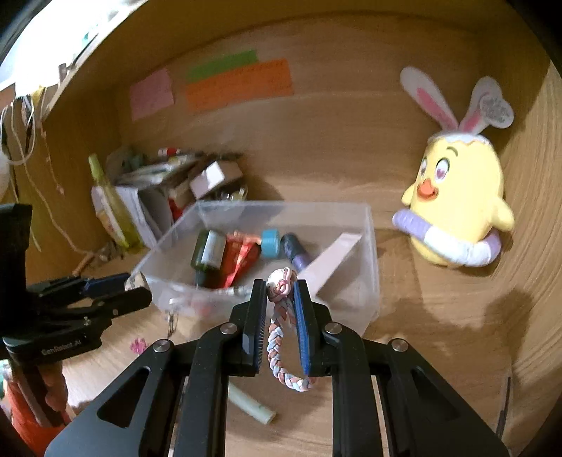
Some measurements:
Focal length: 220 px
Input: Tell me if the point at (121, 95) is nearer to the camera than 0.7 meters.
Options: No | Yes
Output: Yes
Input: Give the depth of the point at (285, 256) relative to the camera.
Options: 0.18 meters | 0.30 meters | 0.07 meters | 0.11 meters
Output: 0.30 meters
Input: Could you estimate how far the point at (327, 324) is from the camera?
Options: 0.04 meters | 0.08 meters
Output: 0.08 meters
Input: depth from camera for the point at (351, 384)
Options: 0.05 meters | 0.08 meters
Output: 0.05 meters
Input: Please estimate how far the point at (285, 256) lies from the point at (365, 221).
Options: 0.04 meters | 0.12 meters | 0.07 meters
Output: 0.12 meters
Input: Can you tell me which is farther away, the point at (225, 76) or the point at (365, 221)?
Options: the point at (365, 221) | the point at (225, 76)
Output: the point at (225, 76)
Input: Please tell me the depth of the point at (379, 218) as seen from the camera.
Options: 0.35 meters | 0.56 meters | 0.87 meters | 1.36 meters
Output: 0.35 meters
